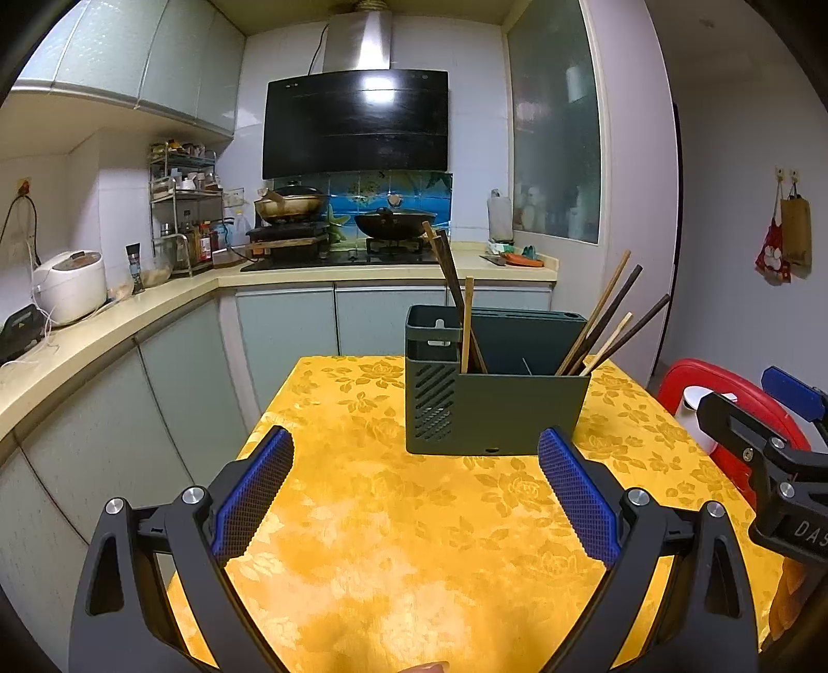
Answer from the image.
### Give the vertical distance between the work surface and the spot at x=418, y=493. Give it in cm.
0.0 cm

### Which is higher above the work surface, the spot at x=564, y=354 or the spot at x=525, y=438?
The spot at x=564, y=354

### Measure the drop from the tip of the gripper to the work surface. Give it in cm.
18.5 cm

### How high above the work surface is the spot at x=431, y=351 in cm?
13.5 cm

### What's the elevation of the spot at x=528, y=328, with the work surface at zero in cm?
15.1 cm

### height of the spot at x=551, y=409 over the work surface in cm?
7.1 cm

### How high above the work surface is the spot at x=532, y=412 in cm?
6.7 cm

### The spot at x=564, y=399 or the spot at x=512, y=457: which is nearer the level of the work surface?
The spot at x=512, y=457

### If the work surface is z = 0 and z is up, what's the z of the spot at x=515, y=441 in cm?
2.3 cm

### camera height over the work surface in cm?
26.7 cm

